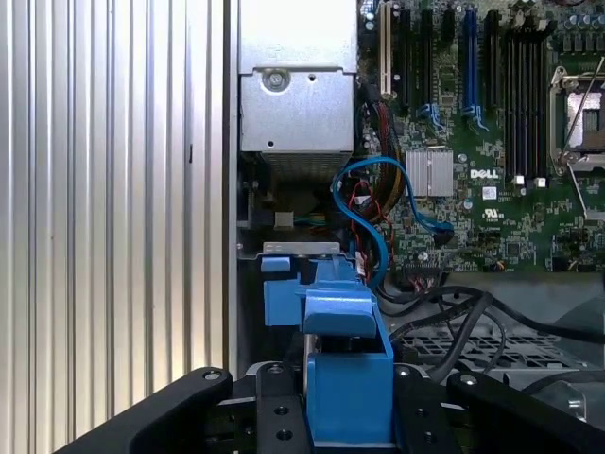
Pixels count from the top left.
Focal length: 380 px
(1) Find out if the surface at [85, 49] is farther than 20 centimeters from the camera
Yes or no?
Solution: yes
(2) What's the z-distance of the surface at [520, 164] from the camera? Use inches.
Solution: ~13.5 inches
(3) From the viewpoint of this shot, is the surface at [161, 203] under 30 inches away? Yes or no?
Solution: yes
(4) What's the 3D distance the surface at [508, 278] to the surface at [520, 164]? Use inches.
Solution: ~4.3 inches
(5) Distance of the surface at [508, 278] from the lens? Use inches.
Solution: ~14.2 inches
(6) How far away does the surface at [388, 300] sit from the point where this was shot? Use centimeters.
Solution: ~34.8 centimeters
